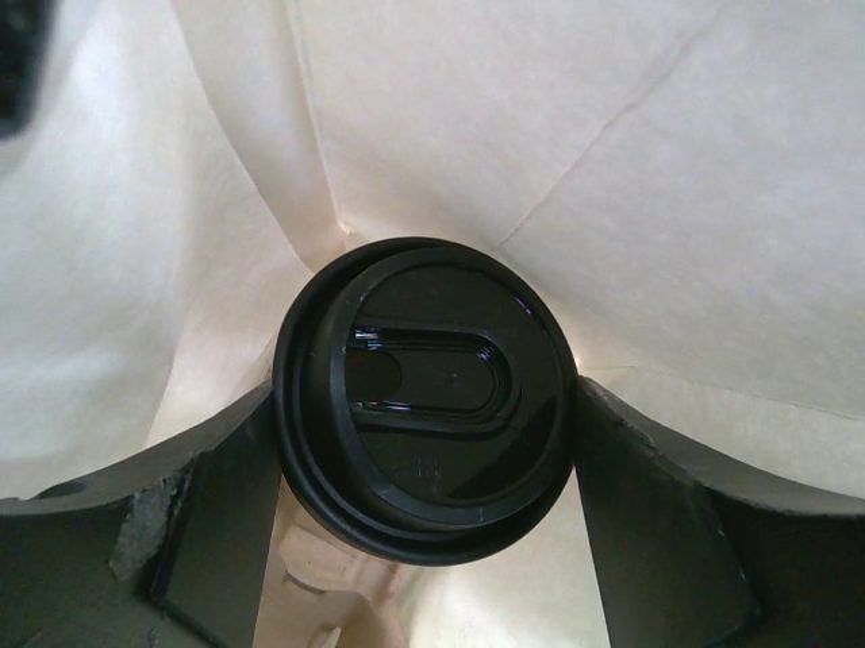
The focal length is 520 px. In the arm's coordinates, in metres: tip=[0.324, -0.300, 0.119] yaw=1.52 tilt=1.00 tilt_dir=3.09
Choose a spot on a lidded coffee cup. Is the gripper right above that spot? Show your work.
Lidded coffee cup: pixel (426, 392)
Where the gripper would land: (429, 385)
Gap right in the picture ≈ 0.000 m
Gap up in the picture ≈ -0.002 m
Picture right, in the arm's axes = (cos(yaw), sin(yaw)) = (cos(1.52), sin(1.52)) = (0.051, 0.999)
Picture up, in the arm's axes = (-sin(yaw), cos(yaw)) = (-0.999, 0.051)
Move = gap right * picture right + gap up * picture up = 0.000 * (0.051, 0.999) + (-0.002) * (-0.999, 0.051) = (0.002, 0.000) m
New position = tip + move = (0.324, -0.300) + (0.002, 0.000) = (0.326, -0.300) m
Length of the move = sqrt(0.002^2 + 0.000^2) = 0.002 m
Lined up (within 0.02 m)? 0.002 < 0.02, so yes
